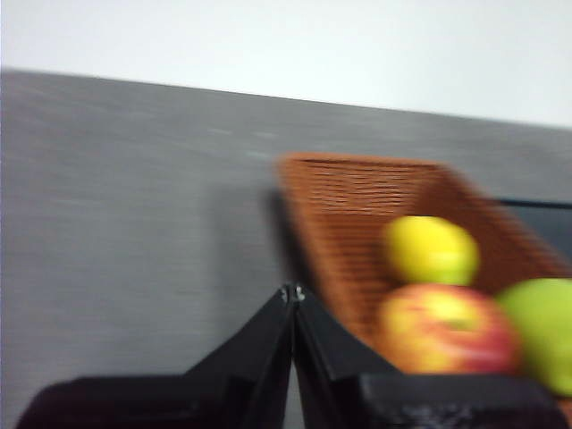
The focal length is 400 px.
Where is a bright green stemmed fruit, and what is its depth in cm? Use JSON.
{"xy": [537, 304], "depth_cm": 24.4}
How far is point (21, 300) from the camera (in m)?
0.261
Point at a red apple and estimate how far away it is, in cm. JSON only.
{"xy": [435, 328], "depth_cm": 21.1}
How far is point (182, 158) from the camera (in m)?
0.472
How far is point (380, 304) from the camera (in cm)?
31.5
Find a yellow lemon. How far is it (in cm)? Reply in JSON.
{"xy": [430, 249], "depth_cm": 29.7}
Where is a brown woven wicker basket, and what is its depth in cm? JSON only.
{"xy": [342, 197], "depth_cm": 42.0}
